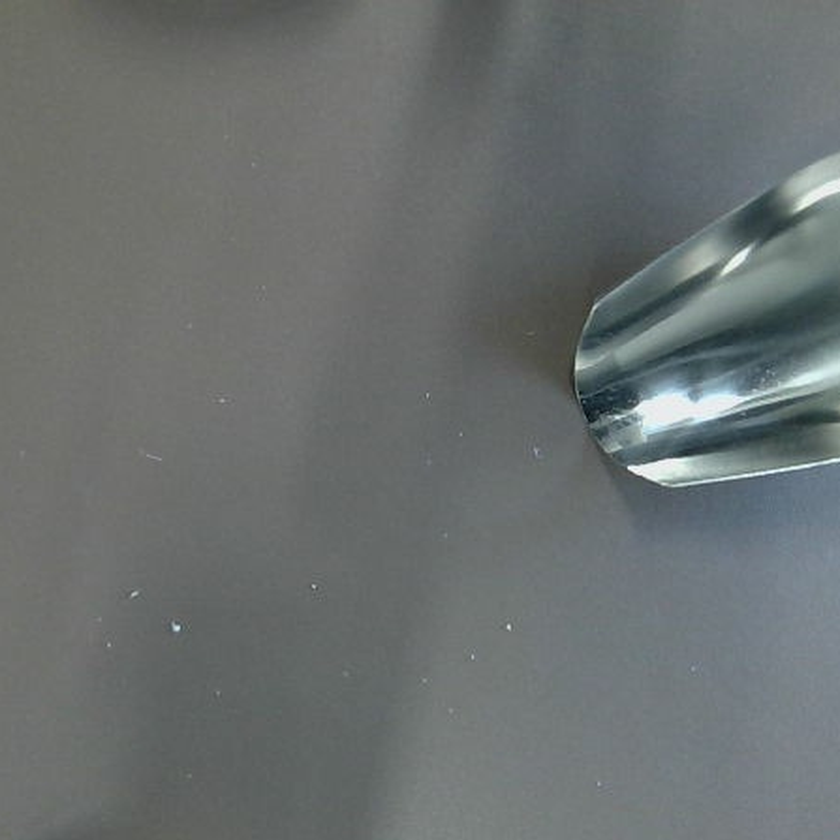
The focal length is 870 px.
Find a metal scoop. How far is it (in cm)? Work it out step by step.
Position in the image: (822, 327)
Edge pixels: (774, 189), (822, 463)
Size in pixels = √((822 - 774)² + (463 - 189)²) = 278 px
Real size ≈ 9.4 cm
Depth = focal length × real size / size in pixels = 870 × 9.4 / 278 = 29.4 cm
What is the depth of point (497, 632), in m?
0.31
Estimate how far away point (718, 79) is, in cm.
31.9
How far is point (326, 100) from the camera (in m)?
0.33
